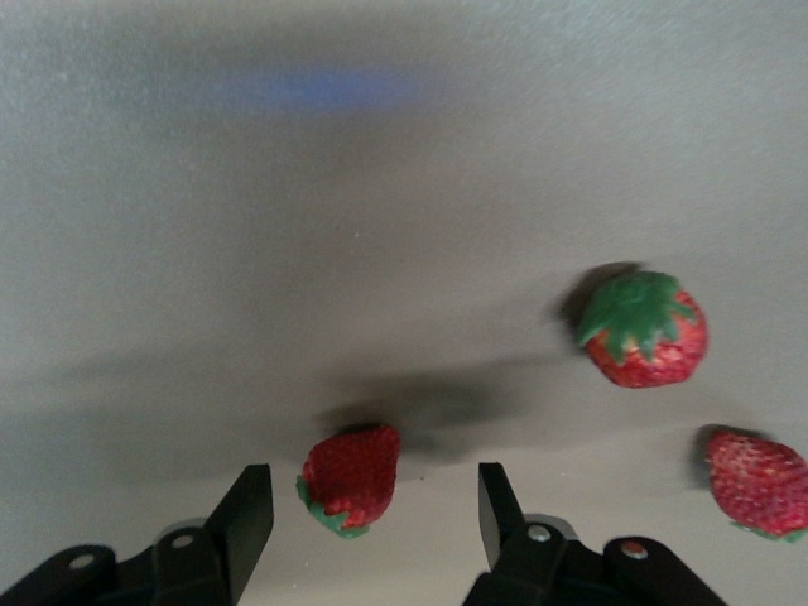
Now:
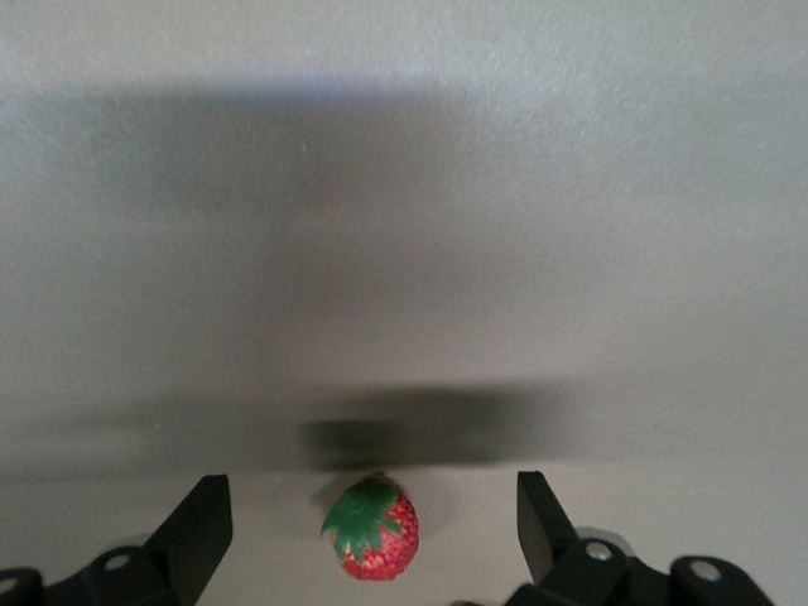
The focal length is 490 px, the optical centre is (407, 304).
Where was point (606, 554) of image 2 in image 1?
on the gripper
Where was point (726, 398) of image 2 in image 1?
out of view
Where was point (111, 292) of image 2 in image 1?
[300, 46]
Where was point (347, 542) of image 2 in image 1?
[627, 342]
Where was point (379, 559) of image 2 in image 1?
[671, 357]
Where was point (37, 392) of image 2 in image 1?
[218, 209]
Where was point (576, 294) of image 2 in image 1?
out of view
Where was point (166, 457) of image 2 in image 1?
[373, 278]
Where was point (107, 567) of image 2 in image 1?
on the gripper
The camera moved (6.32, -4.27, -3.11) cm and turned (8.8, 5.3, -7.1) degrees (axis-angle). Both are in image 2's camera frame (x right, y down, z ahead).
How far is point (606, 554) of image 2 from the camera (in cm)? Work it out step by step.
Same point in image 1: it moves with the camera, so can't triangulate
Depth by eye ≈ 10.1 cm
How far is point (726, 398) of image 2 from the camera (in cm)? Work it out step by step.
Same point in image 1: out of view, so can't triangulate
Depth by eye ≈ 17.1 cm
